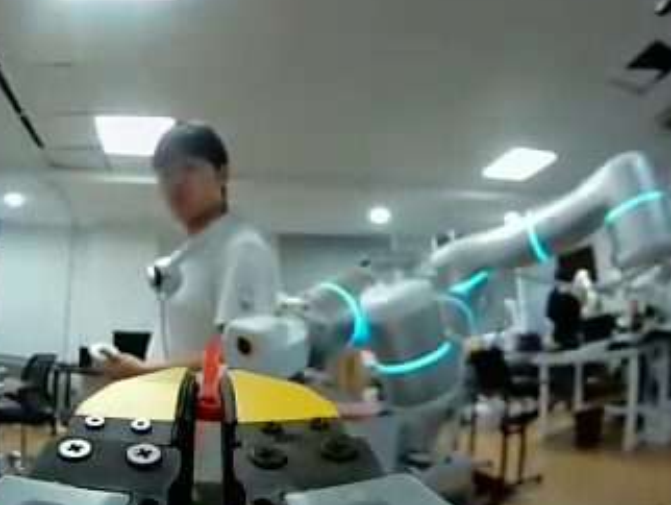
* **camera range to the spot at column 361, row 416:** 178 cm
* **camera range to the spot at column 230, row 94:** 264 cm
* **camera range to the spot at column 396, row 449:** 186 cm
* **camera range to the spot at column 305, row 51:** 231 cm
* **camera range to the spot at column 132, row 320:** 450 cm
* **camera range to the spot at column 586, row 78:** 282 cm
